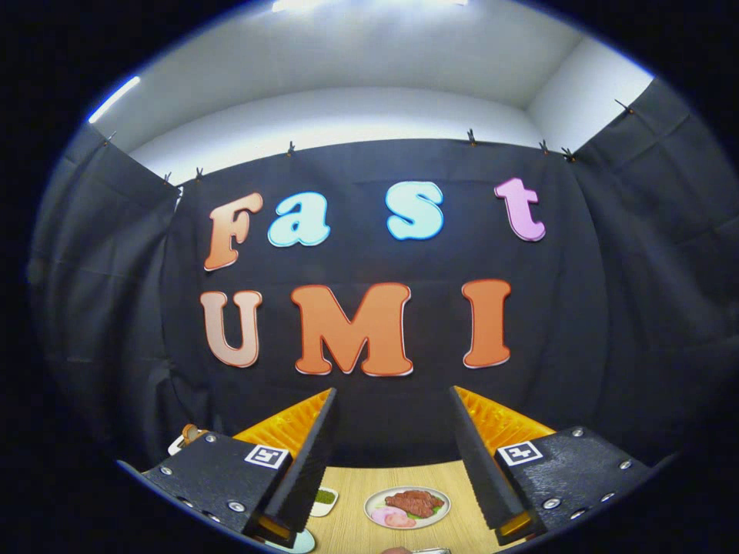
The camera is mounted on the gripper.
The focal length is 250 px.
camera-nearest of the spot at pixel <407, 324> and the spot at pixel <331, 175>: spot at pixel <407, 324>
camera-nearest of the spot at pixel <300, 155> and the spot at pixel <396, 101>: spot at pixel <300, 155>
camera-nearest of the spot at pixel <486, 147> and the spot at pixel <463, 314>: spot at pixel <463, 314>
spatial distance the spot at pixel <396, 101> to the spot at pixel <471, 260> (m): 1.288
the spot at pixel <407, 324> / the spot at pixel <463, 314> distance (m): 0.169
